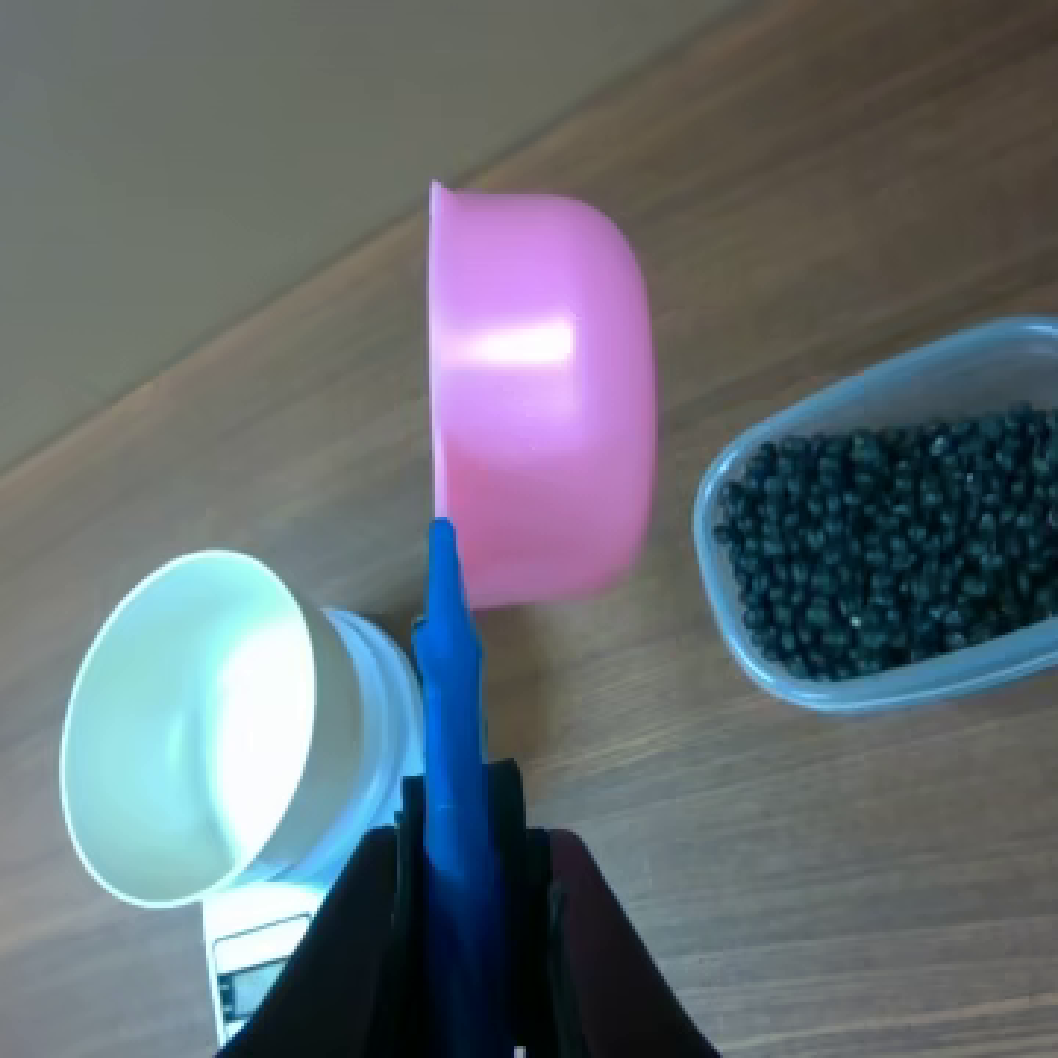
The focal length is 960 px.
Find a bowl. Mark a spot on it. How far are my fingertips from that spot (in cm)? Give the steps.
Where the fingertips would meet: at (476, 877), depth ~ 9.5 cm
Bowl: at (1047, 362), depth ~ 33.9 cm
Ahead = object depth - fingertip depth = 33.9 - 9.5 = 24.4 cm
Right of the fingertips ~ 20.4 cm
Down from the fingertips ~ -9.4 cm
Straight-line distance = sqrt(ahead**2 + right**2 + down**2) = sqrt(24.4**2 + 20.4**2 + (-9.4)**2) = 33.2 cm
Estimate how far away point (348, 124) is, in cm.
56.3
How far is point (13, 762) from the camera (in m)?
0.668
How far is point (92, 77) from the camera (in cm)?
50.7
